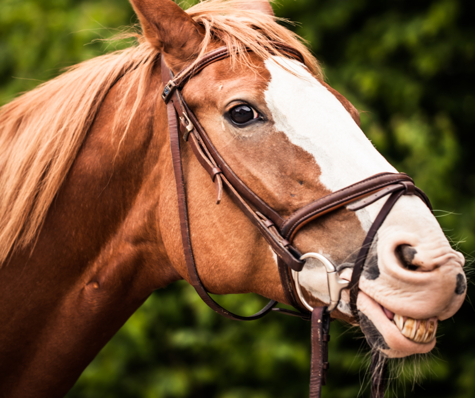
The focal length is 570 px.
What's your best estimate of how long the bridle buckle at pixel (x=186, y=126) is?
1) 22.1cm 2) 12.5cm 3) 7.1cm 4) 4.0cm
4
